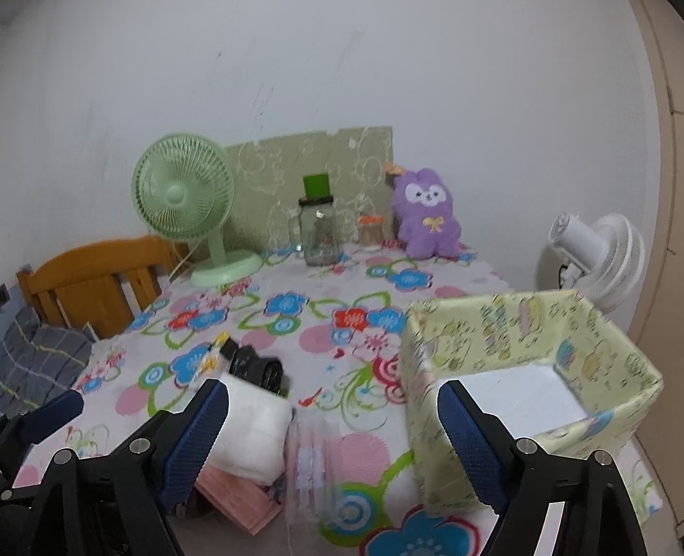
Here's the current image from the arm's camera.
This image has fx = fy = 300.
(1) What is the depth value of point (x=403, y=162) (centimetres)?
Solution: 66.9
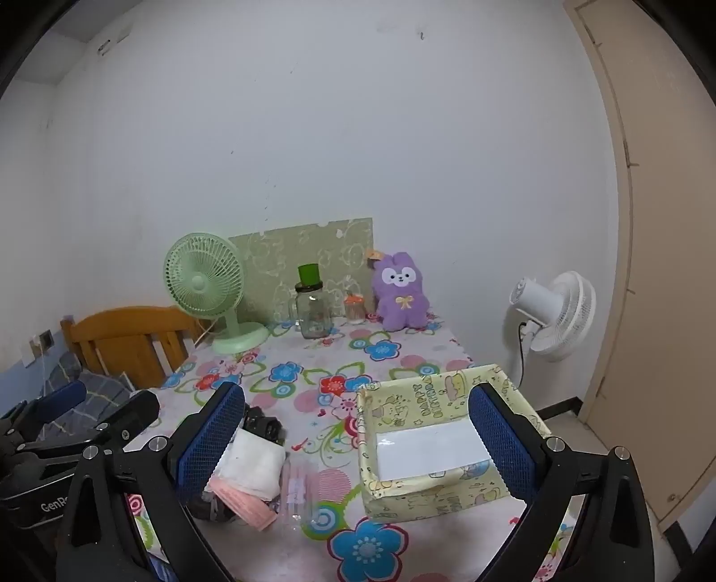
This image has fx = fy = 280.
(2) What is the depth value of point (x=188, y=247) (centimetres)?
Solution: 53.3
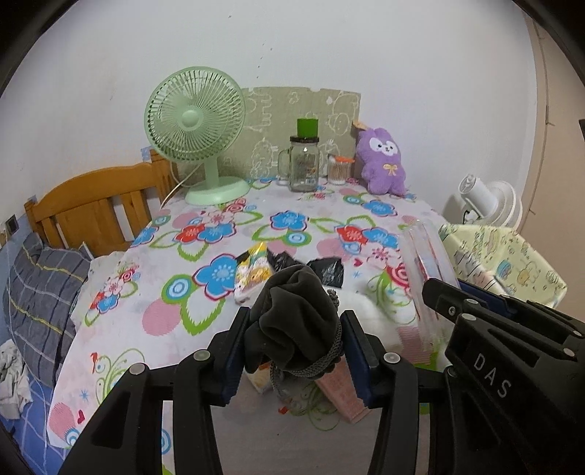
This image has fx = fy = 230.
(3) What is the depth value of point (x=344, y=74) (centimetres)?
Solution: 48.5
